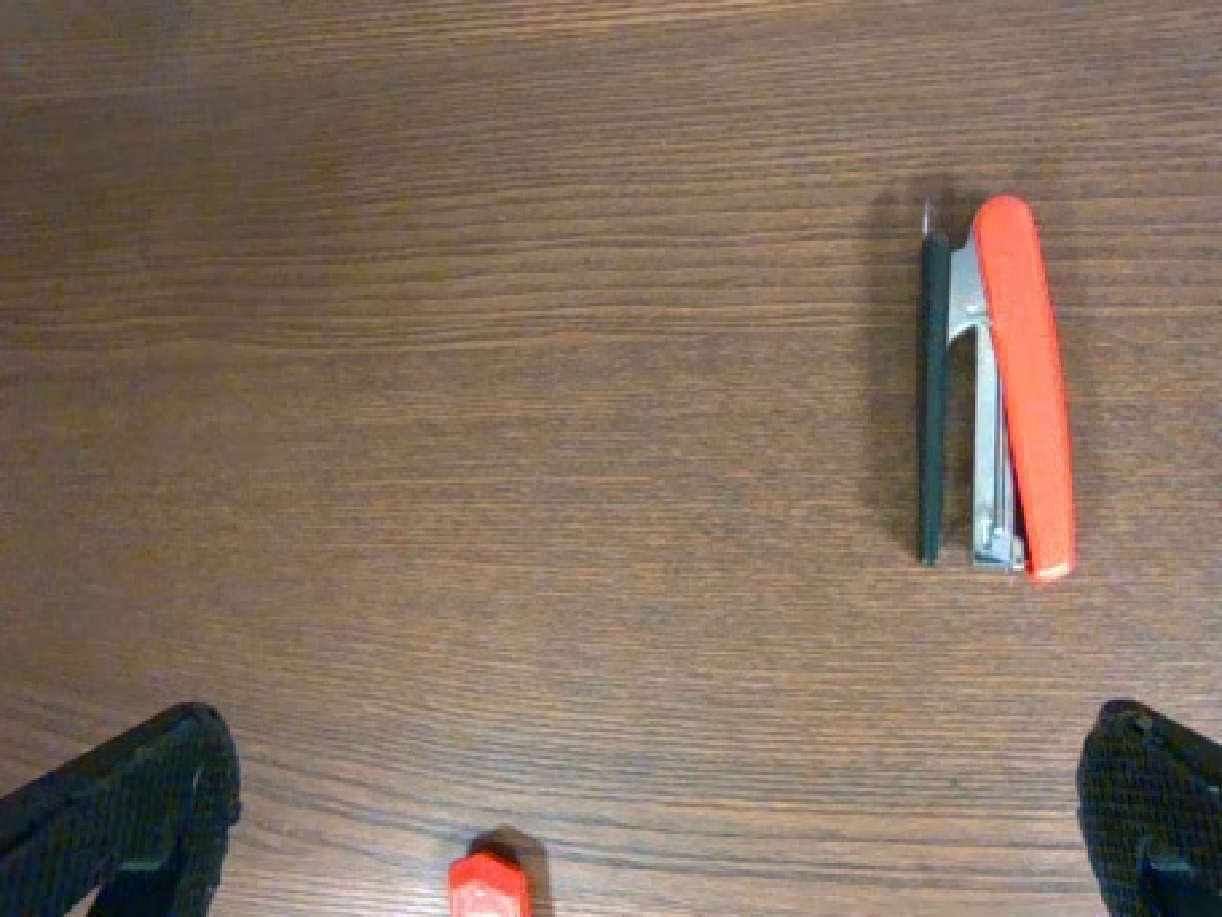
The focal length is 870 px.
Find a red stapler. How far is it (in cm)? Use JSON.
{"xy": [982, 282], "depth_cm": 23.7}
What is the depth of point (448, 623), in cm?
28.3
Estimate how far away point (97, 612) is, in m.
0.31
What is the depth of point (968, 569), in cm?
25.0
